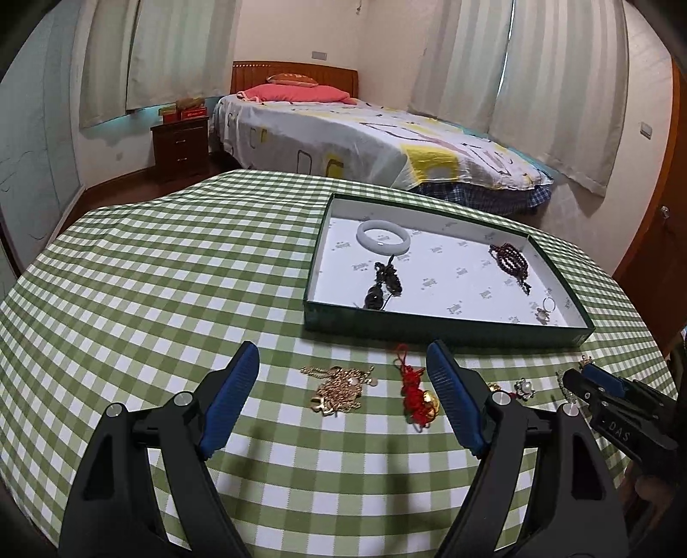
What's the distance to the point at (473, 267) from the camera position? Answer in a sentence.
The camera is separated from the point at (473, 267) by 313mm.
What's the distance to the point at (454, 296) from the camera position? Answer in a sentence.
The camera is separated from the point at (454, 296) by 264mm.
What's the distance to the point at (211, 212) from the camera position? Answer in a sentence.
The camera is separated from the point at (211, 212) by 339mm.
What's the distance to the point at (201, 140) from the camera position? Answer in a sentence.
The camera is separated from the point at (201, 140) by 1592mm.
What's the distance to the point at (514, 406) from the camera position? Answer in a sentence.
The camera is separated from the point at (514, 406) by 65mm.
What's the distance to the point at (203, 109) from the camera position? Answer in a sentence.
The camera is separated from the point at (203, 109) by 1497mm.
